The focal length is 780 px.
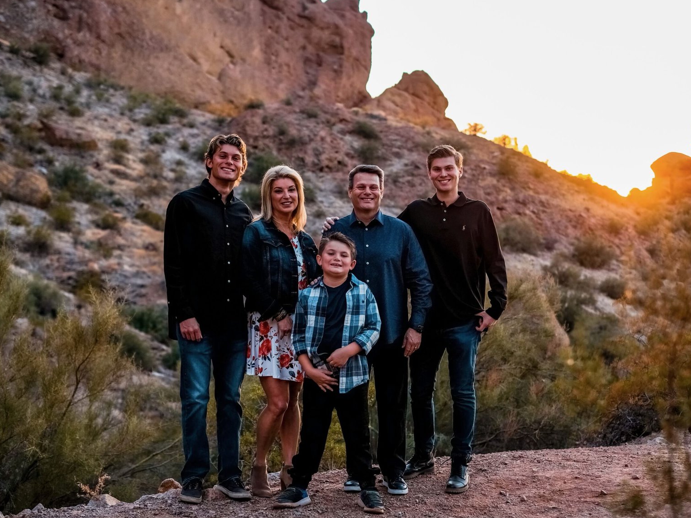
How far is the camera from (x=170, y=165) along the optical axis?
2784 centimetres

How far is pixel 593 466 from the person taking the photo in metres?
6.28

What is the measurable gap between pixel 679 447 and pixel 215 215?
3193mm

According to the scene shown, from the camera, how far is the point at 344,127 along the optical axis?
111ft

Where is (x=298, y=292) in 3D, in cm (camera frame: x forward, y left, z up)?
(502, 30, -22)

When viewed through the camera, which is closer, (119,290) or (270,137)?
(119,290)

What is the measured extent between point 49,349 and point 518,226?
799 inches

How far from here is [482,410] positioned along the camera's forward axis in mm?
9929

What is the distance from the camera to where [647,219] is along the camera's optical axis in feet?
104

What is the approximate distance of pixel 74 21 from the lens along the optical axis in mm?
35033

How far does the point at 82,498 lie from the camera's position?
25.6ft

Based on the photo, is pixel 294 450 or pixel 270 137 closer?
pixel 294 450

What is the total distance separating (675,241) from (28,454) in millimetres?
23177

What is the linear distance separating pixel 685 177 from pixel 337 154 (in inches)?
696

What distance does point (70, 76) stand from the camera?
32169mm

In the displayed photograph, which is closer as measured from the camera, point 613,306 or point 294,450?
point 294,450

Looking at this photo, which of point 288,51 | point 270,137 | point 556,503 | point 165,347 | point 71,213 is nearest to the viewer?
point 556,503

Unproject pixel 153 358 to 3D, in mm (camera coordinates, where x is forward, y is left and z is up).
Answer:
(15630, 3832, -1982)

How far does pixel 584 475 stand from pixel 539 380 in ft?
19.4

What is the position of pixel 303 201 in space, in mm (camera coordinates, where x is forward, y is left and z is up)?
(5251, 282, 383)

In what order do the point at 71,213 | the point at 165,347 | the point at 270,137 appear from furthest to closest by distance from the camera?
the point at 270,137 > the point at 71,213 > the point at 165,347

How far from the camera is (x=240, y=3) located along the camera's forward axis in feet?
138

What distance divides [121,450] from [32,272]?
9.71 meters
